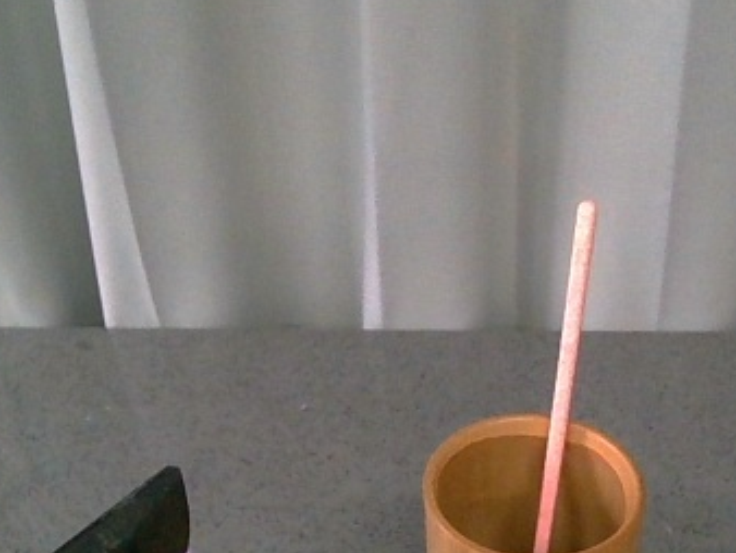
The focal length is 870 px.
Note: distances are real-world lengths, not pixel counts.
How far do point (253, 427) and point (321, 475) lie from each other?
0.069 m

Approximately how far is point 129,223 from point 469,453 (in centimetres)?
37.5

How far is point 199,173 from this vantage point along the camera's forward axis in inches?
24.74

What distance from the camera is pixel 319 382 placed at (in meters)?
0.614

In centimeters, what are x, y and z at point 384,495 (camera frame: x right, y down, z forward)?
(1.0, 12.9, 50.9)

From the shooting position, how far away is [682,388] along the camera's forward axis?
580 millimetres

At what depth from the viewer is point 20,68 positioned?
0.629m

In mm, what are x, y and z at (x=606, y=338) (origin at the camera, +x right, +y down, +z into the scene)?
(181, 47, 641)

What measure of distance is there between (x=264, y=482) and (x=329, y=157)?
24.6 centimetres

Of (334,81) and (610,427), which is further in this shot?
(334,81)

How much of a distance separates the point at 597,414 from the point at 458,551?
285 millimetres

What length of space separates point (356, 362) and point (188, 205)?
0.165 metres

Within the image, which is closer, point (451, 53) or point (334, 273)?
point (451, 53)

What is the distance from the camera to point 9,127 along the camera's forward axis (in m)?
0.637

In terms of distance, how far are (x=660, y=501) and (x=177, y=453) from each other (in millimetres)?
298

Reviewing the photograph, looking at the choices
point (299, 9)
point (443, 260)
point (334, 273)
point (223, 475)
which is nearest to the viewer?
point (223, 475)

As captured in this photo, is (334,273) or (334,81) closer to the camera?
(334,81)

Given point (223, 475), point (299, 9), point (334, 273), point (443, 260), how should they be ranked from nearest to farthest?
point (223, 475) → point (299, 9) → point (443, 260) → point (334, 273)

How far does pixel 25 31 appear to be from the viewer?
0.618m

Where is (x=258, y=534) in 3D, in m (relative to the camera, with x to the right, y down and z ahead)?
(-0.061, 0.145, 0.489)

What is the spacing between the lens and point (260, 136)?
0.640m

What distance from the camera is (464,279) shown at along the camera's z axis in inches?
25.64

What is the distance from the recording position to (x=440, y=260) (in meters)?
0.641
